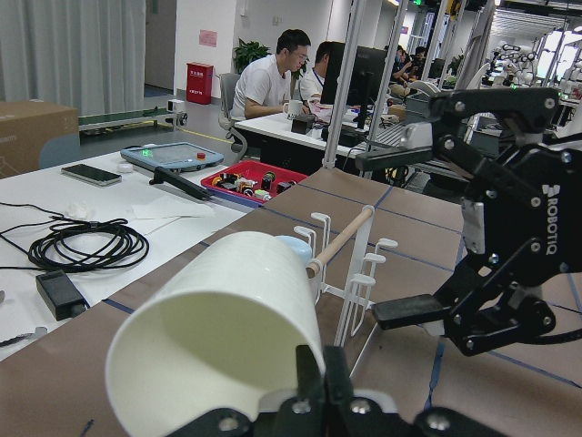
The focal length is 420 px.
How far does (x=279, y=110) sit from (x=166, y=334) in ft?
8.230

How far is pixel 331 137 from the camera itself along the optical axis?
4.404ft

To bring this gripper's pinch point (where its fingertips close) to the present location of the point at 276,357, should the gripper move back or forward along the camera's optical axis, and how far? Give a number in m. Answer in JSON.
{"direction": "forward", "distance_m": 0.026}

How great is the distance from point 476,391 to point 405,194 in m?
0.800

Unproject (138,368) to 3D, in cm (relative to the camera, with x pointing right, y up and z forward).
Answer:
(-5.9, -5.6, 16.1)

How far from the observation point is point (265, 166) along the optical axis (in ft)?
4.835

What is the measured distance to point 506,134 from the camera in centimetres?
22.1

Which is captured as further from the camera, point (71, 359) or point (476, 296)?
point (71, 359)

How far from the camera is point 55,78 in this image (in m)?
3.536

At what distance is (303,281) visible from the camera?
0.590ft

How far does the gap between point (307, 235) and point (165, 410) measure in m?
0.439

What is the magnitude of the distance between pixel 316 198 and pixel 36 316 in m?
0.708

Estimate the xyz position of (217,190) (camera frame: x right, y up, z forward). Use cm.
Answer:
(-21.6, 8.5, 120.9)

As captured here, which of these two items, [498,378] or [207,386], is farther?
[498,378]

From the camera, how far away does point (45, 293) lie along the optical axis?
2.303 ft

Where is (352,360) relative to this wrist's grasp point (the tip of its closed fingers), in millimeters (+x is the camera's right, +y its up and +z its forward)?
(71, -141, 438)

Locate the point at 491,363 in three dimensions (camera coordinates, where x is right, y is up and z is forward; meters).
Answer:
(0.301, -0.217, 0.639)

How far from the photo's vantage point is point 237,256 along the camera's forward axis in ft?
0.547

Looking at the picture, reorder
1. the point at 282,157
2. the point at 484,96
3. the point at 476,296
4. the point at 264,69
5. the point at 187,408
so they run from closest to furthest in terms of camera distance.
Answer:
the point at 187,408 < the point at 484,96 < the point at 476,296 < the point at 282,157 < the point at 264,69

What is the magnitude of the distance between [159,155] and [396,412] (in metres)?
1.384

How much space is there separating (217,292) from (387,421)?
0.204 ft

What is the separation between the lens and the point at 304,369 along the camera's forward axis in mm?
139

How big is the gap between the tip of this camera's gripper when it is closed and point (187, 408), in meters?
0.057

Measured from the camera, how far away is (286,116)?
2.464 meters

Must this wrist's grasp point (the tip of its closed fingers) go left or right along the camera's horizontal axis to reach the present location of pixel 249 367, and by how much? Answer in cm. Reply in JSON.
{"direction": "left", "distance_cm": 3.2}

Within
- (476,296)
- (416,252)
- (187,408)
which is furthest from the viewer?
(416,252)
